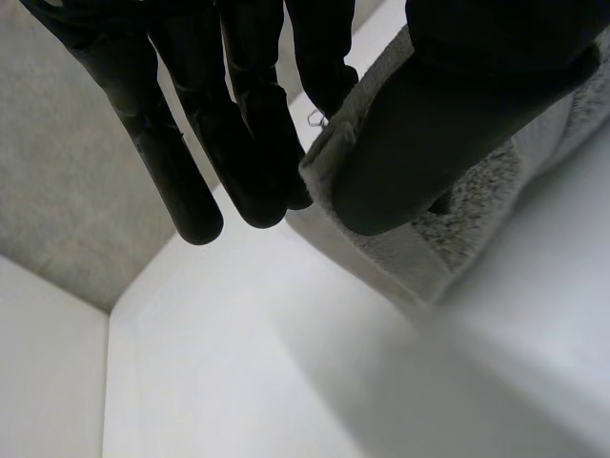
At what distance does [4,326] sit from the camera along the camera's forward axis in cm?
48.5

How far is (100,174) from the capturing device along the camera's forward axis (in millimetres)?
657

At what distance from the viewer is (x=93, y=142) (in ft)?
2.099

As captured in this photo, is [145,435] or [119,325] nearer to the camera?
[145,435]

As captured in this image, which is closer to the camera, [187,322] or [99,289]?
[187,322]

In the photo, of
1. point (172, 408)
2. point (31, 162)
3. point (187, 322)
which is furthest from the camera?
point (31, 162)

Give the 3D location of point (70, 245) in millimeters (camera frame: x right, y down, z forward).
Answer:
(-422, 24, 665)

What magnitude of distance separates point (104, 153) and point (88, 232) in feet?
0.479

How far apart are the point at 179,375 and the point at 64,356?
0.219 meters

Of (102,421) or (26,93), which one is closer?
(102,421)

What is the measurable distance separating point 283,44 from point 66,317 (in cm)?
62.9

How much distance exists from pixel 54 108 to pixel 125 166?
0.136 meters

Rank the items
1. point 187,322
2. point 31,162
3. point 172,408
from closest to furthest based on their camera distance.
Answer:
point 172,408, point 187,322, point 31,162

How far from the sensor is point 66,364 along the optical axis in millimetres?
501

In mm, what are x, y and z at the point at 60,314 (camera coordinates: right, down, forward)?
(-392, 131, 593)

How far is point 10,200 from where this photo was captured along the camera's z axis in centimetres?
61.0

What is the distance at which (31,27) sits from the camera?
0.568m

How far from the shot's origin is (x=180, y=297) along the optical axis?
0.535 m

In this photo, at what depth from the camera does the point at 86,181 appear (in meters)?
0.650

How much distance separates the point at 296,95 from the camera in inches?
30.47

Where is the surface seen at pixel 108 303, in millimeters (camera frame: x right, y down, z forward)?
(-379, 138, 714)

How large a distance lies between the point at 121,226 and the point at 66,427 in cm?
36.9

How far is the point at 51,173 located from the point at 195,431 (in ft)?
1.702
